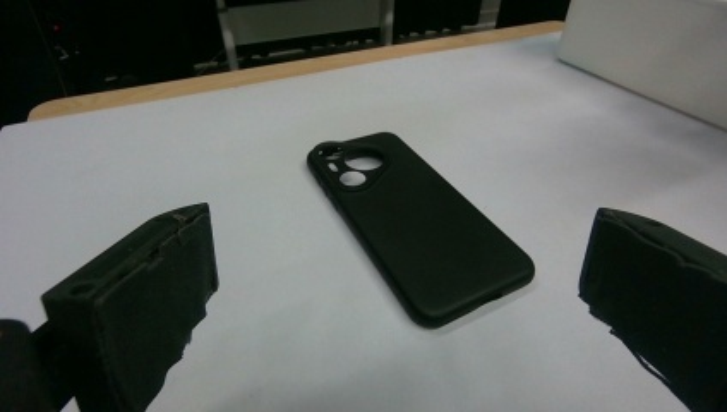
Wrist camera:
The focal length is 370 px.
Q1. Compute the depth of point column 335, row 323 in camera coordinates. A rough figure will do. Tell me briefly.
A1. Somewhere near 18 cm.

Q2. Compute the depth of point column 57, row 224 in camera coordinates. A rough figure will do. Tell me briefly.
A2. Somewhere near 23 cm.

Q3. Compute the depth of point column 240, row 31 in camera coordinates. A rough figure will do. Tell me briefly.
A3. Somewhere near 156 cm.

